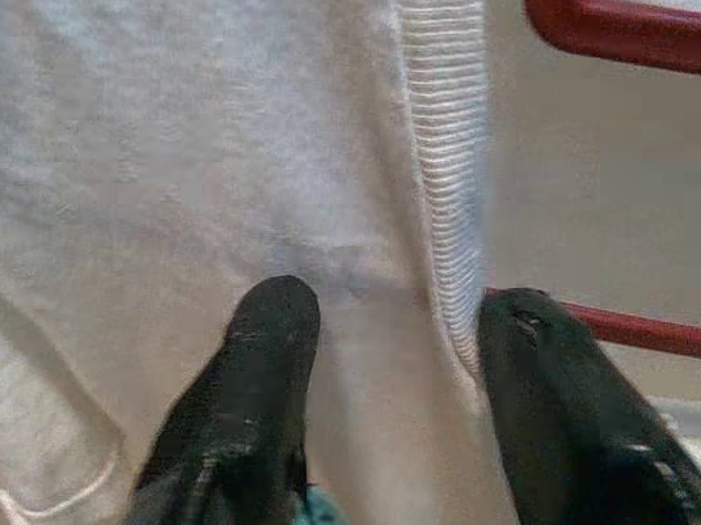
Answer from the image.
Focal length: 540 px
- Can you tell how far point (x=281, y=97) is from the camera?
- Roughly 86 mm
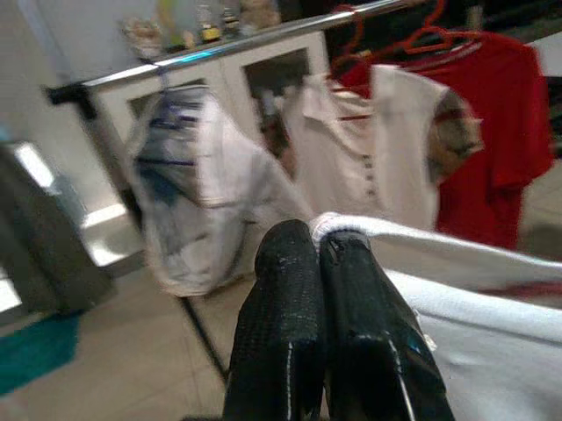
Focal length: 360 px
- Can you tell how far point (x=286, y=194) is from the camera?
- Roughly 528 mm
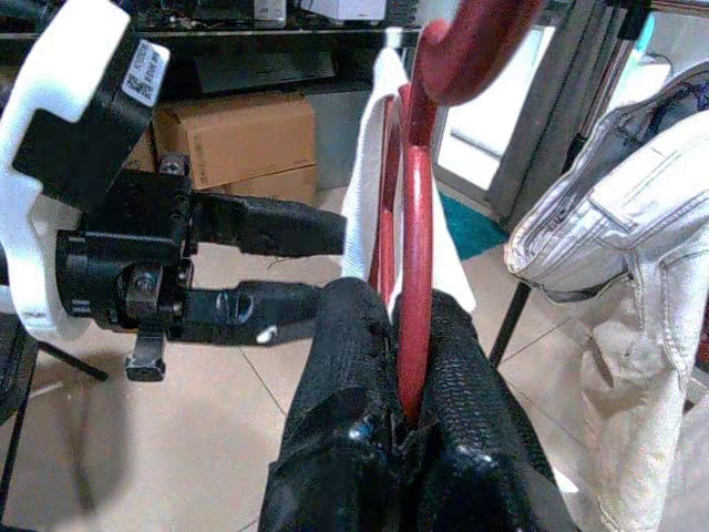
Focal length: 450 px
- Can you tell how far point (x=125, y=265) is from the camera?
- Roughly 145 mm
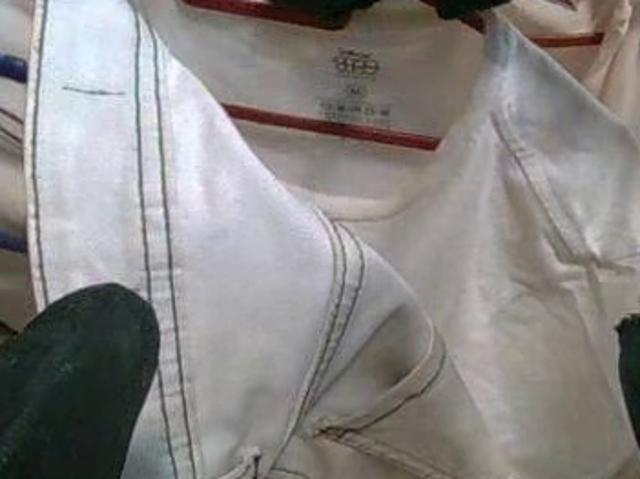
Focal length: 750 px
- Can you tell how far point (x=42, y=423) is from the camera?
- Roughly 69 mm
